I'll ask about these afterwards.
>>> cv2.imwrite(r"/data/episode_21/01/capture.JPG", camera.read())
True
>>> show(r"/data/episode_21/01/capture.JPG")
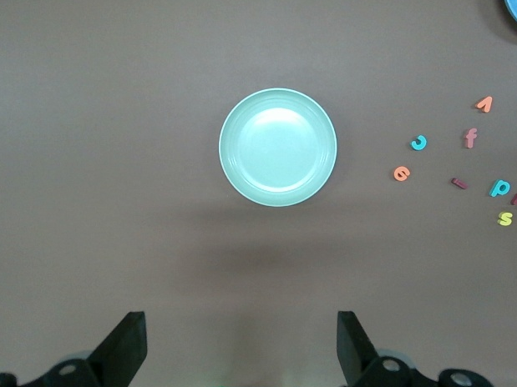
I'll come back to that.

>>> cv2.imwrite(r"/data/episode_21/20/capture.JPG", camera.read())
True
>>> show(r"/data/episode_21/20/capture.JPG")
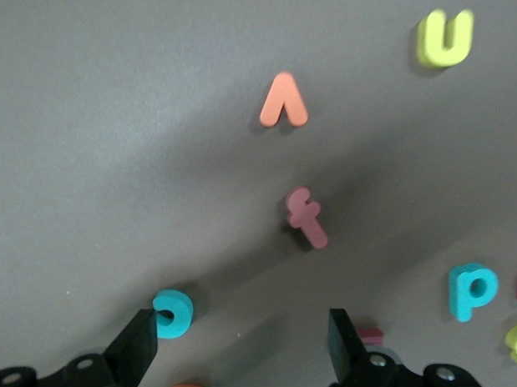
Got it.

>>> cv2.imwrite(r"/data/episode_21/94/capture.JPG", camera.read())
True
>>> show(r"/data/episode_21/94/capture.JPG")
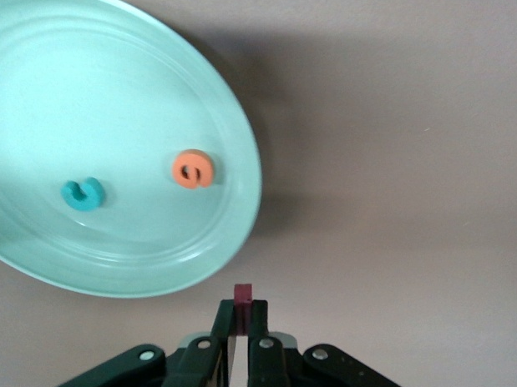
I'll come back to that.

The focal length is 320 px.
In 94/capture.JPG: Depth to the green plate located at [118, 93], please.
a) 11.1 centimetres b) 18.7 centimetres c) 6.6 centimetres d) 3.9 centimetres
b)
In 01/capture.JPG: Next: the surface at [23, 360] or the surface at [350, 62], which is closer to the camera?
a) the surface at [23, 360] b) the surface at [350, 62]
b)
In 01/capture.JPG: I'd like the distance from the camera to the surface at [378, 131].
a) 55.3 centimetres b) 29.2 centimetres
a)
